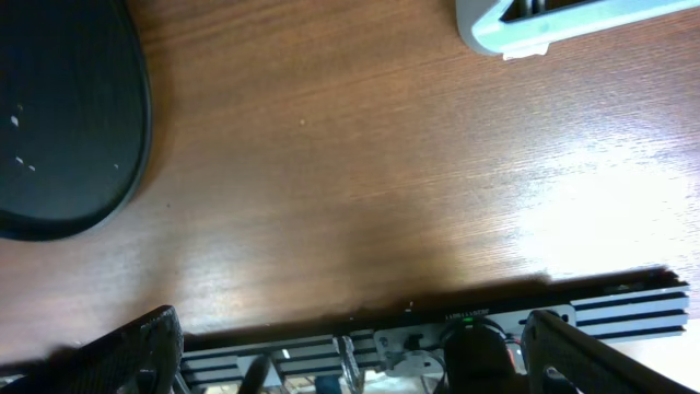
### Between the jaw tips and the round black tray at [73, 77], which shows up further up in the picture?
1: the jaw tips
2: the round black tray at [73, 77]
2

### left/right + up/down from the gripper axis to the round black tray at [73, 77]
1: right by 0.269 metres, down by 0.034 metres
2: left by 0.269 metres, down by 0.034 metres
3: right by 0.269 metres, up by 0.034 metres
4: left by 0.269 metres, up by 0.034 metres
4

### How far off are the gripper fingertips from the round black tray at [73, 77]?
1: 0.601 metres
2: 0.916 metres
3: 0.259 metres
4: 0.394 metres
4

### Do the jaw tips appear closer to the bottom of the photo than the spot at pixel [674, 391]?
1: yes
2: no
2

